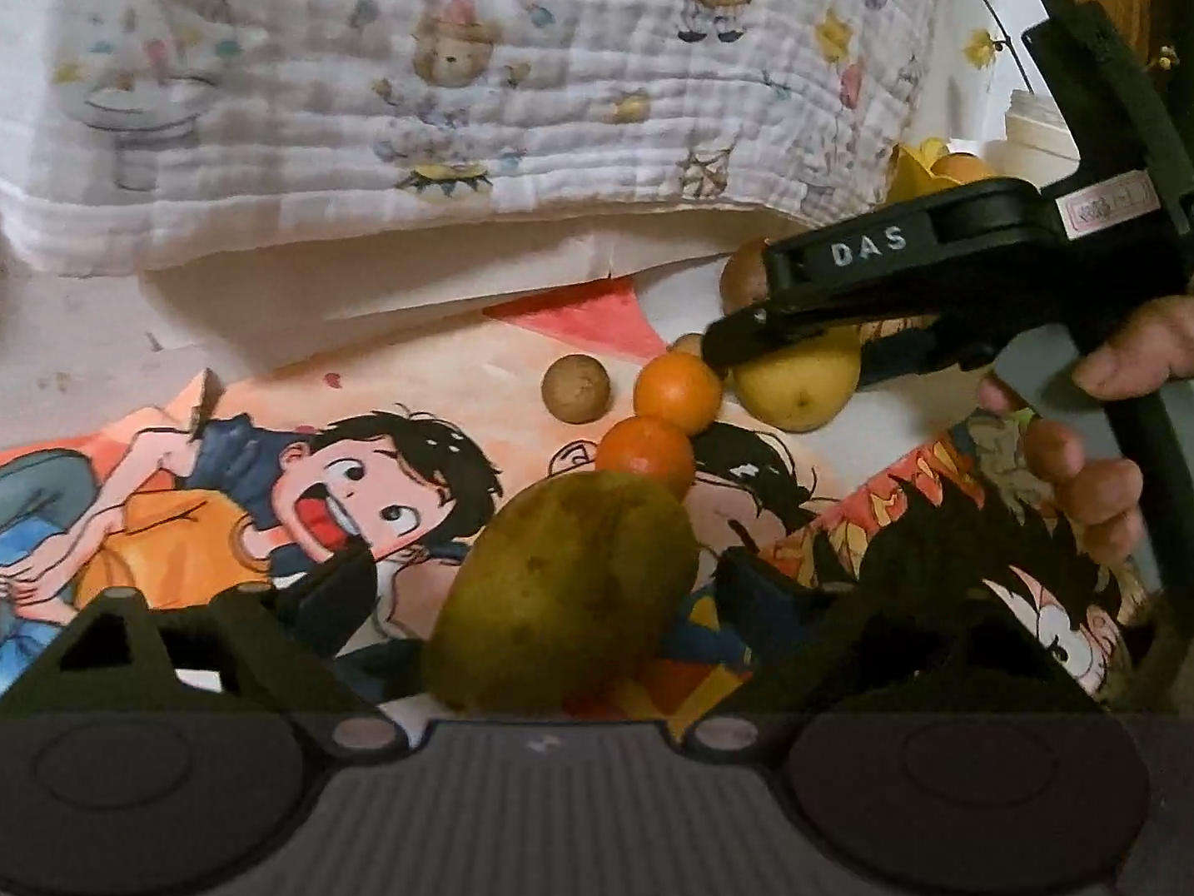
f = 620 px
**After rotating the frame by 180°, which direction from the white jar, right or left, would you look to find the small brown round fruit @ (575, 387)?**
Right.

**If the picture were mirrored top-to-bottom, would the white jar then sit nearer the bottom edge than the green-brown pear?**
Yes.

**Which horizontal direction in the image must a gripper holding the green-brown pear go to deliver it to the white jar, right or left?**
Right.

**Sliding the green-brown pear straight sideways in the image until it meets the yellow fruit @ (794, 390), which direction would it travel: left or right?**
Right.

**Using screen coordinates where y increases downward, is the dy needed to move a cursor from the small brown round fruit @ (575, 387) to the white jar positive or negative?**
Negative.

